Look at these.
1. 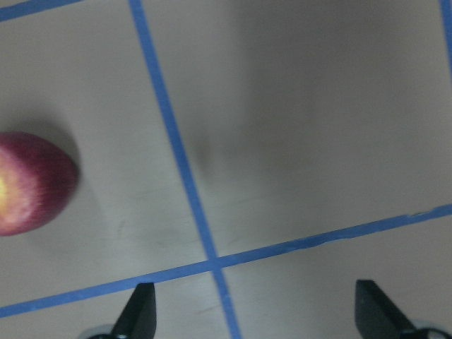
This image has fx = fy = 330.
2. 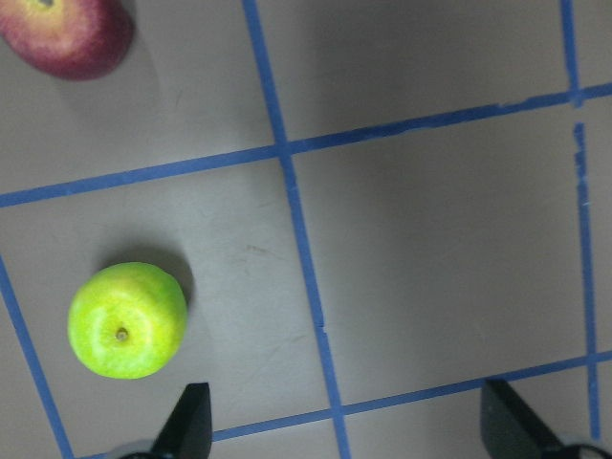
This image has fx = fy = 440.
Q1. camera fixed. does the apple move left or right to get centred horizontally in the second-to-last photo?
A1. right

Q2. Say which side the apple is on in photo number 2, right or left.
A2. left

